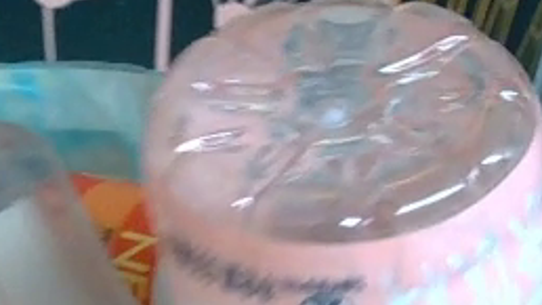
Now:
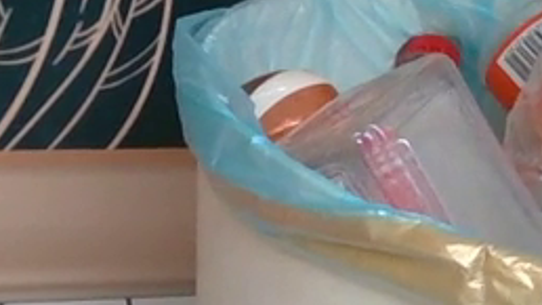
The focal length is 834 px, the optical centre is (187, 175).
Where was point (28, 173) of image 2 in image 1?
out of view
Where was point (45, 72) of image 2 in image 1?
out of view
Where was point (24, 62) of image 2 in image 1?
out of view
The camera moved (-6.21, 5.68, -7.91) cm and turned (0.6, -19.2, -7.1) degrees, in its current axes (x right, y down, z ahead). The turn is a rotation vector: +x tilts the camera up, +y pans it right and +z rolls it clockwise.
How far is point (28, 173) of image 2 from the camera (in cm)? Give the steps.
Match in image 1: out of view, so can't triangulate
Estimated depth ~ 65.0 cm
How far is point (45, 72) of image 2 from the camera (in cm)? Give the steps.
Match in image 1: out of view, so can't triangulate
Estimated depth ~ 61.3 cm
